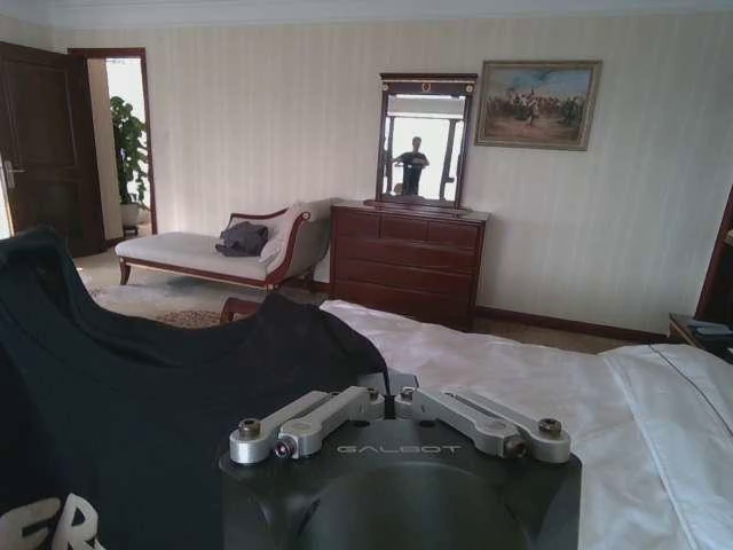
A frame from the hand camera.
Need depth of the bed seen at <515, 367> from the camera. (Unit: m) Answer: approx. 1.571 meters
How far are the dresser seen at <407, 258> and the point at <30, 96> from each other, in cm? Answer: approx. 388.0 centimeters
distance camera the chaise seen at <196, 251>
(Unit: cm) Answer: approx. 380.2 centimeters
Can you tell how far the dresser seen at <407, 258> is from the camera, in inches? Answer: approx. 132.5 inches
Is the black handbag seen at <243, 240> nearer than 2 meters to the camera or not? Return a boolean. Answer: false
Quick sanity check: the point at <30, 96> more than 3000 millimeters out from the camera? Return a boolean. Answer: true
